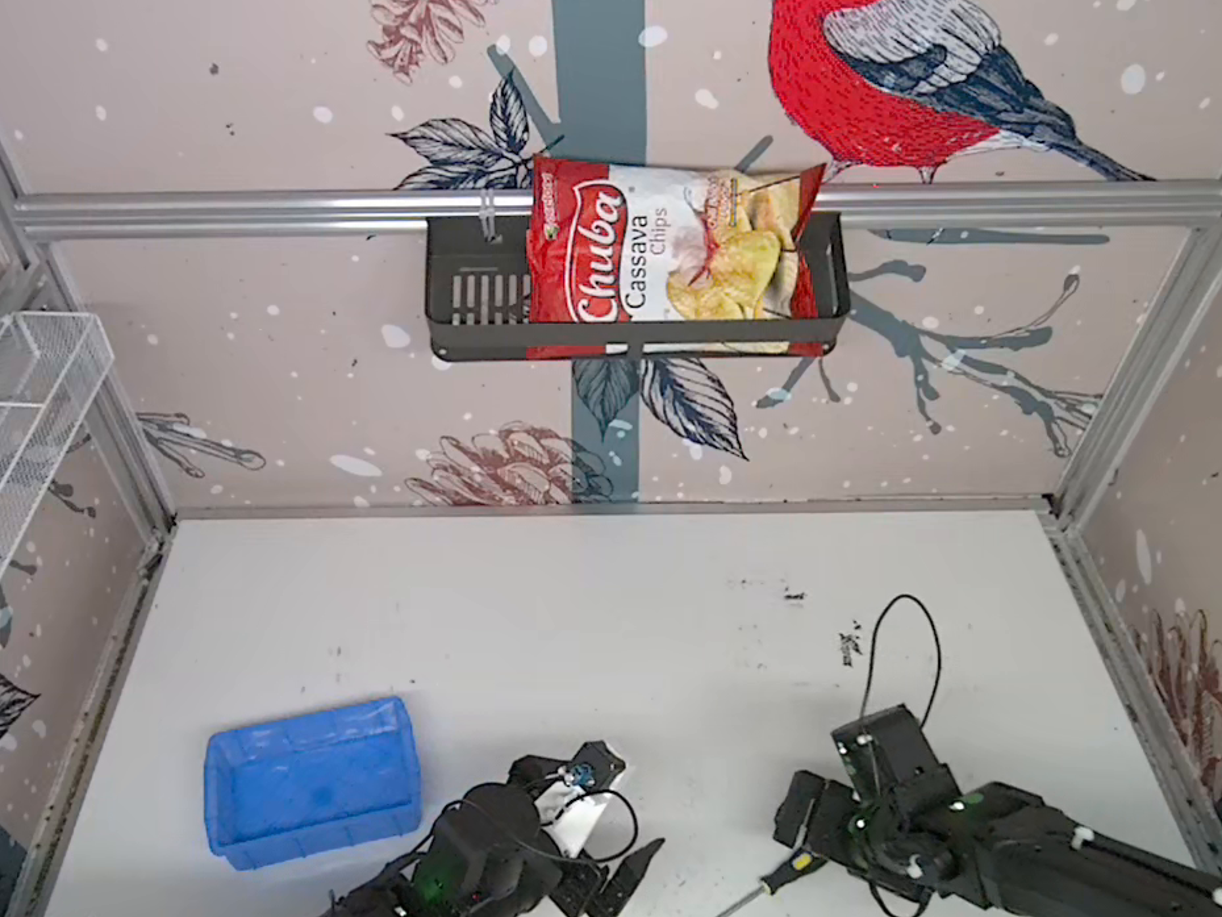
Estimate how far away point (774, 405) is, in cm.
117.0
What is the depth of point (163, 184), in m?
0.971
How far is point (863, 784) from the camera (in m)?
0.738
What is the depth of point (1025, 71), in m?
0.882
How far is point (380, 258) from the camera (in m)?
1.021
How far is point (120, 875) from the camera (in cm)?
91.8
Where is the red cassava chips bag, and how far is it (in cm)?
(609, 241), 89.0 cm
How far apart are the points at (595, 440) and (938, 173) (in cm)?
47.5
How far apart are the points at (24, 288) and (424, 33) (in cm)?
46.9
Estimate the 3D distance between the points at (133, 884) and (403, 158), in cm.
74.4
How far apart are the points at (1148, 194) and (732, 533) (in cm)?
57.2
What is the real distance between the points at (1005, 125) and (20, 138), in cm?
94.0
